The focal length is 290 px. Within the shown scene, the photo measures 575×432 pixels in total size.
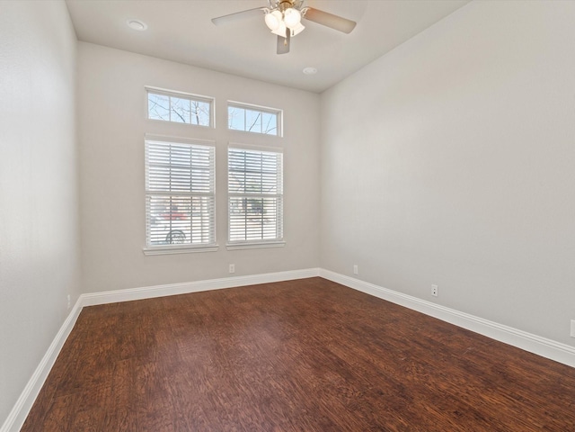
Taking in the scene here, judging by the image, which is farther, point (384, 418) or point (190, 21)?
point (190, 21)

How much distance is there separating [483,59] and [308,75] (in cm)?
231

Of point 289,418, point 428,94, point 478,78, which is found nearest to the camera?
point 289,418

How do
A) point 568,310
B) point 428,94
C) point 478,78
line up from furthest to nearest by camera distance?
point 428,94, point 478,78, point 568,310

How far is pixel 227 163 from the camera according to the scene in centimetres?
431

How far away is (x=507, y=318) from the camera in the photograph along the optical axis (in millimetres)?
2578

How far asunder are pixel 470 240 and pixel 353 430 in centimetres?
214

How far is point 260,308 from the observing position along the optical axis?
11.4ft

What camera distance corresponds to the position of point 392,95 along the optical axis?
12.1 feet

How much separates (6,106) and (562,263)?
3.77 metres

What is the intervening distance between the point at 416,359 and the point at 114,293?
3.45 metres

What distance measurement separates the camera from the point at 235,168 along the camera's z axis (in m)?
4.39

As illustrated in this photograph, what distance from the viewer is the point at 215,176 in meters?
4.21

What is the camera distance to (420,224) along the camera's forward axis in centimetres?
335

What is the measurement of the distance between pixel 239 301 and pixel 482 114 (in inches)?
131

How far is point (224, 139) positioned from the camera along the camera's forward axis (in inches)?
168

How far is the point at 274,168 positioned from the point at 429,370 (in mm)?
3451

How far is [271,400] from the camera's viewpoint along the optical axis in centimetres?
177

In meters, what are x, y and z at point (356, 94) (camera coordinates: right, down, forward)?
(1.01, -1.77, 4.29)

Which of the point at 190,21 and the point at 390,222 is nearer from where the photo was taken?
the point at 190,21

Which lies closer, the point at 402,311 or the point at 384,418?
the point at 384,418

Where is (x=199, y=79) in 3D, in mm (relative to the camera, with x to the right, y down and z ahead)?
(-1244, -1913, 4109)

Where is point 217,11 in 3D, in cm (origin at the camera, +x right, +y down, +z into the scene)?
(-69, -204, 291)
